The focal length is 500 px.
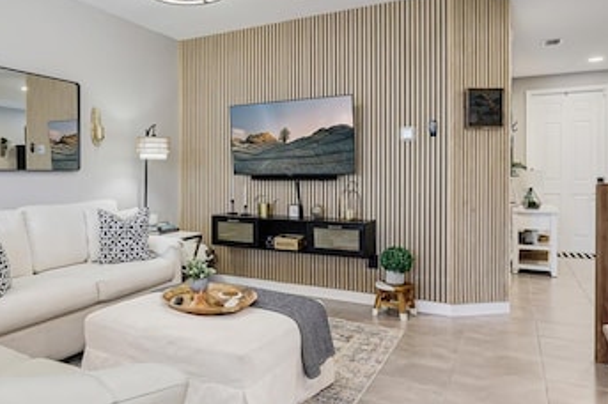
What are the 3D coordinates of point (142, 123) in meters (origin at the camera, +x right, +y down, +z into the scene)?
(-1.73, -0.84, 5.03)

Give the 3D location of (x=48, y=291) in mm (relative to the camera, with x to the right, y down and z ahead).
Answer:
(-1551, 548, 2800)

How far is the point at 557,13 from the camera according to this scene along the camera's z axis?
211 inches

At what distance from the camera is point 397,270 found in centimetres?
439

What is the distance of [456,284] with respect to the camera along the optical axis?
4.61 m

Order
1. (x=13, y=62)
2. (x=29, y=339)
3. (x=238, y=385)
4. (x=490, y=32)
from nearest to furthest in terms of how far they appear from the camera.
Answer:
1. (x=238, y=385)
2. (x=29, y=339)
3. (x=13, y=62)
4. (x=490, y=32)

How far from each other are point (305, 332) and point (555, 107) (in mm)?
7301

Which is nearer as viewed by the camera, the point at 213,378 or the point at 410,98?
the point at 213,378

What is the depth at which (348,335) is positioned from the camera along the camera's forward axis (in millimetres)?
3867

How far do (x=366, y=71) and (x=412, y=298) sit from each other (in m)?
2.09

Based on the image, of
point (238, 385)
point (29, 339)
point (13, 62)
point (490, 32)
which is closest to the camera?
point (238, 385)

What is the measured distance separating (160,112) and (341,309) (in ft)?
9.21

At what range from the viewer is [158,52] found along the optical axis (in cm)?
523

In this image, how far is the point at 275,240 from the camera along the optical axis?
16.0 ft

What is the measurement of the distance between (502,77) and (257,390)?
369 cm

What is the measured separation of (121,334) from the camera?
2.34 m

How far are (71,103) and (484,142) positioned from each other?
144 inches

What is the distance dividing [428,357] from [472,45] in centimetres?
268

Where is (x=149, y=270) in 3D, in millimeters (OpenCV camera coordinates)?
(-1191, 522, 3668)

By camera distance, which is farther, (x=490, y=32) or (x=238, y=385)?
(x=490, y=32)

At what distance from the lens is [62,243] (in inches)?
139

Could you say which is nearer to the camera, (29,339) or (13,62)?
(29,339)

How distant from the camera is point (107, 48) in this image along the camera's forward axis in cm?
447
